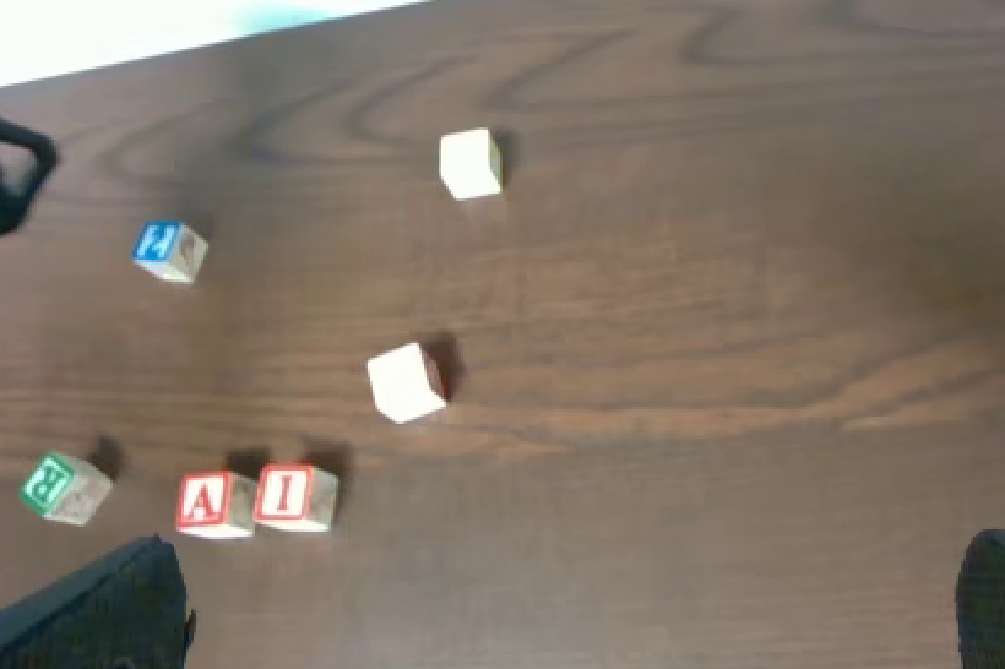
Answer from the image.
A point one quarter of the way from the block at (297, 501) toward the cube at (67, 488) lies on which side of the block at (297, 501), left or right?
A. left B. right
A
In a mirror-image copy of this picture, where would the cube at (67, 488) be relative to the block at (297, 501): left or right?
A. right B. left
A
